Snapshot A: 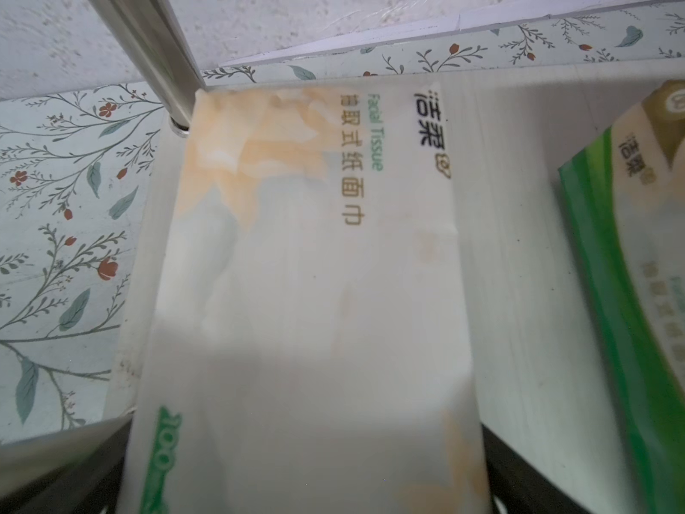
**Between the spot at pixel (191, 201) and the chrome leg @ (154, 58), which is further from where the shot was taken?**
the chrome leg @ (154, 58)

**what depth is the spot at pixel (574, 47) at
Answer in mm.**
Maybe 249 mm.

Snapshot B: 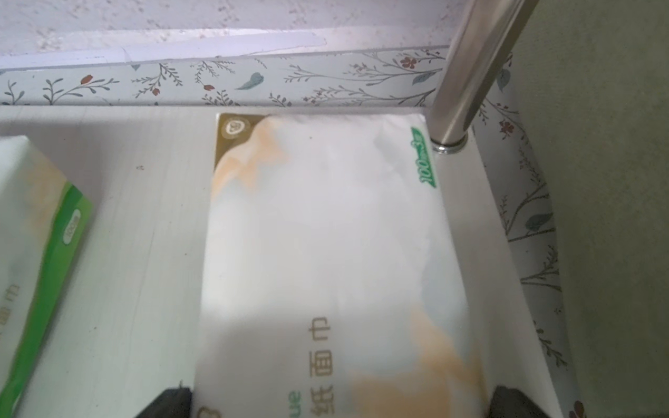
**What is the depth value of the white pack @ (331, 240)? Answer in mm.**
Estimated at 113 mm.

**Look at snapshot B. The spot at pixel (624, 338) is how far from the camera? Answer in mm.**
Depth: 132 mm.

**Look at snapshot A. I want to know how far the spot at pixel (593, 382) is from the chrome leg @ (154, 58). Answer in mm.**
It comes to 216 mm.

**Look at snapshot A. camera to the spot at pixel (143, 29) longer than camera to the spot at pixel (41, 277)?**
no

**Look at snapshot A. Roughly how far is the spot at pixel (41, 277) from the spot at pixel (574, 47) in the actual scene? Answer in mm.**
Around 443 mm, point to point.

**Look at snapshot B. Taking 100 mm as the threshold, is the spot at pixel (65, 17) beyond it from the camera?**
yes

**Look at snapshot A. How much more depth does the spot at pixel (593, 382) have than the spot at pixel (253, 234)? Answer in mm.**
The spot at pixel (593, 382) is farther by 39 mm.

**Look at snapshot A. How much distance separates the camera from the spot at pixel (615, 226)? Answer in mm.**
116 mm, roughly.

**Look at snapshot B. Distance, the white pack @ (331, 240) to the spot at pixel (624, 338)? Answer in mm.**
It comes to 119 mm.

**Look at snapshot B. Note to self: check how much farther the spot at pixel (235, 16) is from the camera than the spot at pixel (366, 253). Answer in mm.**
My estimate is 239 mm.

